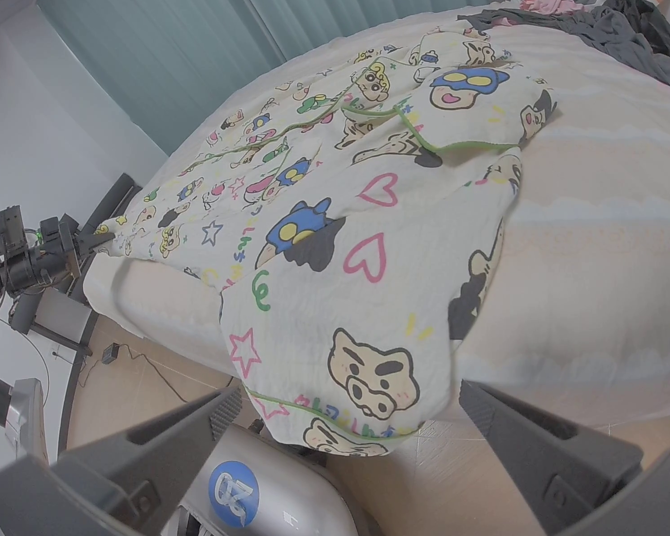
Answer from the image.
> What's the depth to the spot at pixel column 457, row 339?
approx. 8.6 cm
> The spot at pixel column 479, row 281 is how far from the camera?
approx. 8.7 cm
> So how far away from us is the spot at pixel column 189, row 98 in this picture?
approx. 148.5 cm
> depth of the spot at pixel column 338, row 368
approx. 10.5 cm
